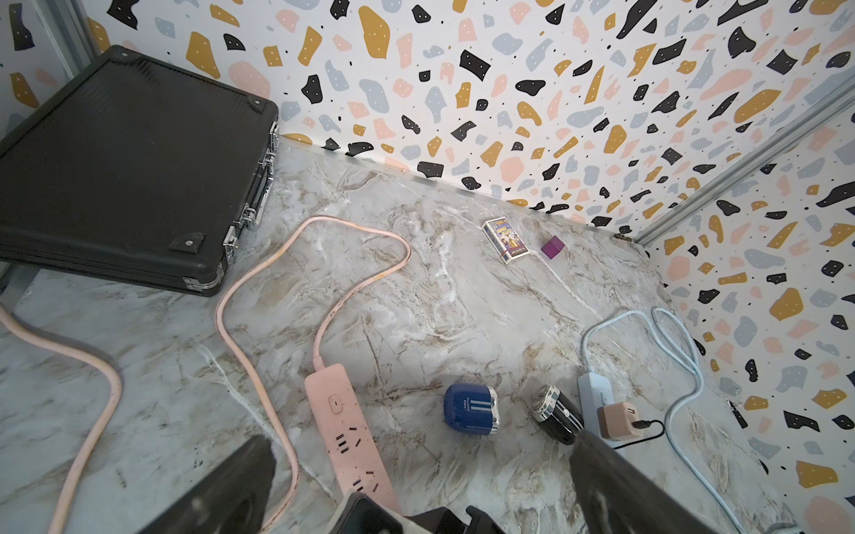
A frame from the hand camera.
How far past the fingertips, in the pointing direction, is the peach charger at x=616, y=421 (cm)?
21.9 centimetres
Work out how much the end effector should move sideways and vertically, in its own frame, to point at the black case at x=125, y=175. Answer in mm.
308 millimetres to the left / 37 millimetres up
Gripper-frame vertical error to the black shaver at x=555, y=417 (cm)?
25.4 centimetres down
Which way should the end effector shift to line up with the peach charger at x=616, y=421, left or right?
Right
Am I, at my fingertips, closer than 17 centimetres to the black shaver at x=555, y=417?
Nope
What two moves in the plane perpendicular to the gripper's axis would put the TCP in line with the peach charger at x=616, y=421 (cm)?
26.5 centimetres to the right / 26.1 centimetres down
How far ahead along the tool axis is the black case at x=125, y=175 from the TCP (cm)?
26.0 centimetres
